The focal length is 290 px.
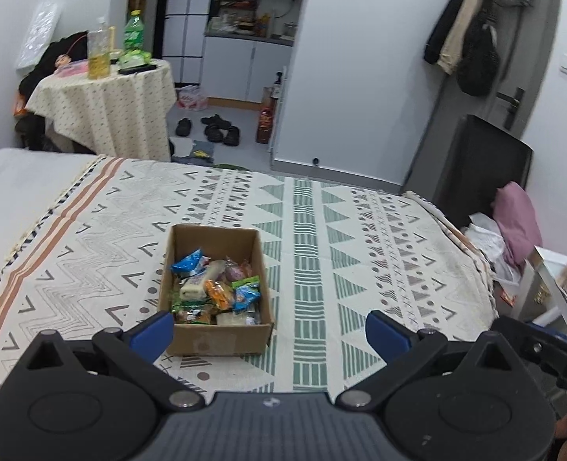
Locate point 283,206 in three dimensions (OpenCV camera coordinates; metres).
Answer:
(0.001, -0.061, 0.759)

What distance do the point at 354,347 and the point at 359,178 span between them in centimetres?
156.7

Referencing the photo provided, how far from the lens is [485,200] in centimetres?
85.2

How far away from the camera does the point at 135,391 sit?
0.055 metres

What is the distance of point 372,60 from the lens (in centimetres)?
140.6

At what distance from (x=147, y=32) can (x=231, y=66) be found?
1214mm

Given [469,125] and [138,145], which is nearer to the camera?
[469,125]

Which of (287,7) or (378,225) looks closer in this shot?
(378,225)

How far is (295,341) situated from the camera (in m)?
0.452

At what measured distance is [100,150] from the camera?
842mm

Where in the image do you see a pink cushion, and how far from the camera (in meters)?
(518, 224), 0.742 meters

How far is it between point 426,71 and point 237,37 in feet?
5.707

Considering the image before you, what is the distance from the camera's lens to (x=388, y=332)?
107 mm

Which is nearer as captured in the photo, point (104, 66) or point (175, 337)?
point (175, 337)

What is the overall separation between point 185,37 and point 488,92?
2946 mm

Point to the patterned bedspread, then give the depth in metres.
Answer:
(353,256), 0.650 metres

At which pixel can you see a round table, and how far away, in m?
[108,99], 0.770 m

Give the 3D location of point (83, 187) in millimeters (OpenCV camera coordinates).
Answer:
(-549, -124, 665)

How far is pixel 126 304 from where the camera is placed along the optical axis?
43.4 centimetres

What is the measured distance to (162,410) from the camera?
55 millimetres

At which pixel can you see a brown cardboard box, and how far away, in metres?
(215, 338), 0.355 metres

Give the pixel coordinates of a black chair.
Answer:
(471, 165)
